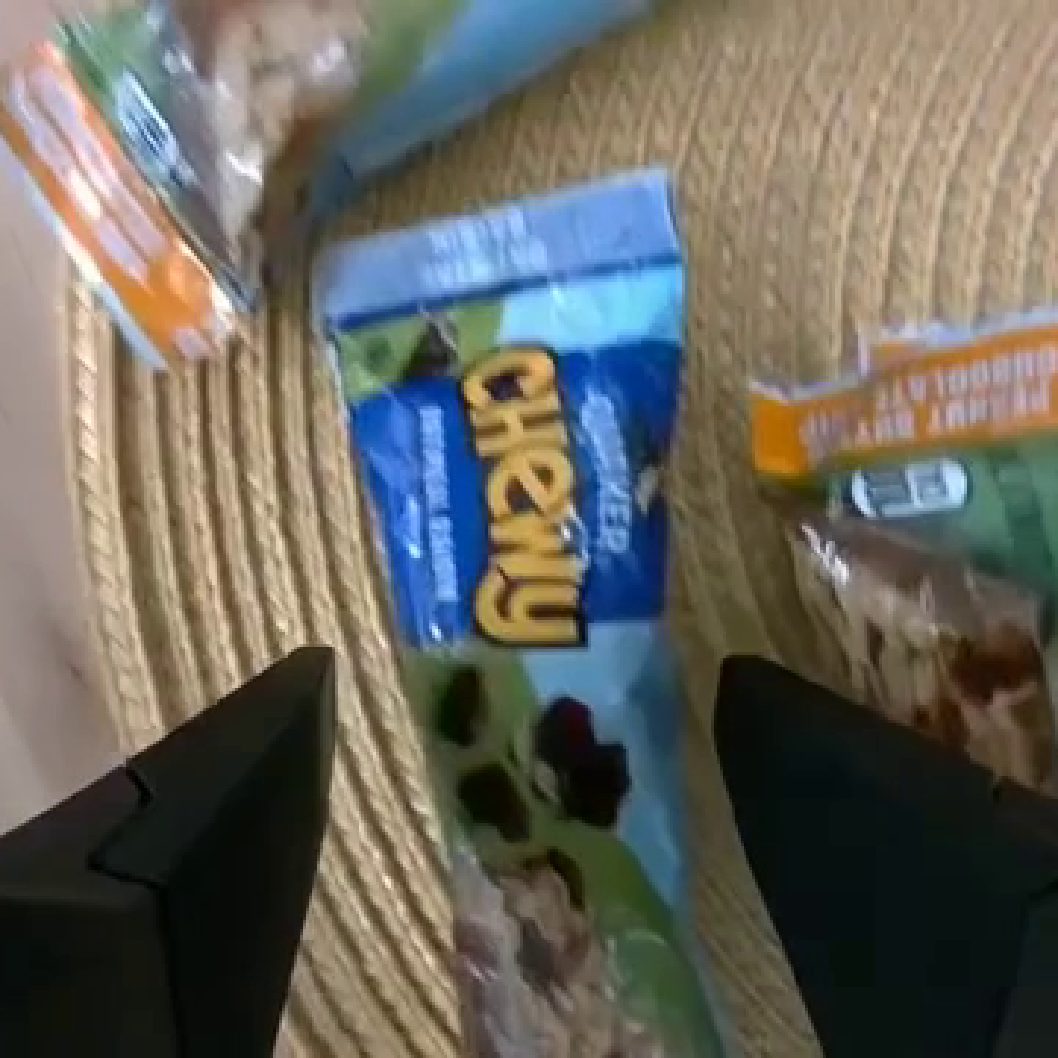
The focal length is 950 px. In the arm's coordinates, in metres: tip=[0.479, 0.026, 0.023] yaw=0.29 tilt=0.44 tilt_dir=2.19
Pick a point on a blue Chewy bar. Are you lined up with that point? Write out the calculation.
Blue Chewy bar: at (498, 504)
Where the gripper would land: (547, 703)
Gap right in the picture: about -0.004 m
Gap up in the picture: about 0.021 m
Picture right, in the arm's axes = (cos(yaw), sin(yaw)) = (cos(0.29), sin(0.29)) = (0.958, 0.286)
Picture up, in the arm's axes = (-sin(yaw), cos(yaw)) = (-0.286, 0.958)
Move = gap right * picture right + gap up * picture up = -0.004 * (0.958, 0.286) + 0.021 * (-0.286, 0.958) = (-0.010, 0.019) m
Target = tip + move = (0.479, 0.026) + (-0.010, 0.019) = (0.469, 0.045) m
Length of the move = sqrt((-0.010)^2 + 0.019^2) = 0.021 m
Lined up (within 0.02 m)? 0.021 >= 0.02, so no
